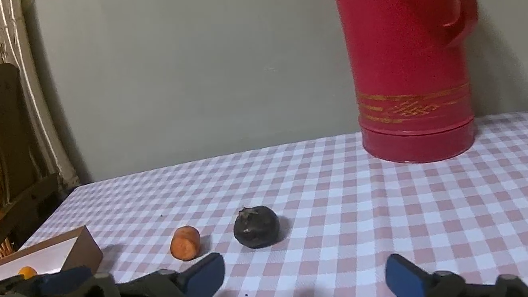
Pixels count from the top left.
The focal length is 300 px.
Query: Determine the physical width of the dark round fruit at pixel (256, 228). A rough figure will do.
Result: 4 centimetres
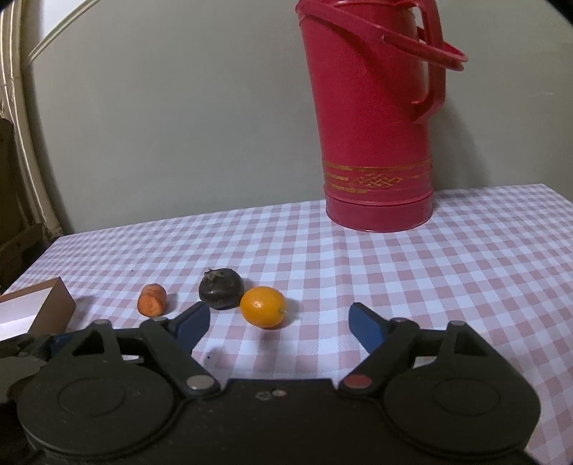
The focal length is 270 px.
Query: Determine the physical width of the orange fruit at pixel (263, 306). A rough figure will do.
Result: 4 centimetres
